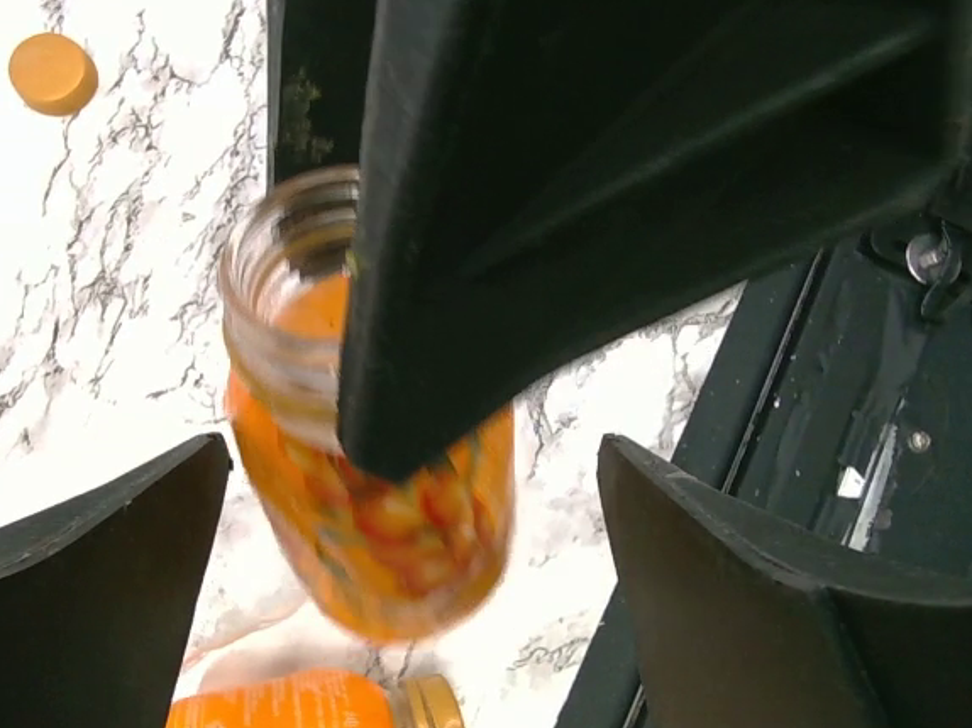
Keeping the orange cap near (51, 71) visible while masking the bottle near (393, 561), from which side of the image should a card slide in: left or right? Format: JSON -> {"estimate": "right"}
If the image were rotated 180 degrees in its own plane, which side of the orange cap near (51, 71) would the bottle near (393, 561) be on, left or right? Format: JSON -> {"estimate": "left"}
A robot ignoring depth compares the image sizes of the bottle near (393, 561) and the orange cap near (51, 71). Would it overestimate or underestimate the true size of the bottle near (393, 561) relative to the orange cap near (51, 71)? Format: JSON -> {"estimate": "overestimate"}
If you pan a magnifier downward starting at the photo's top edge, which of the bottle near (393, 561) or the orange cap near (51, 71) does it pass over first? Format: JSON -> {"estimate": "the orange cap"}
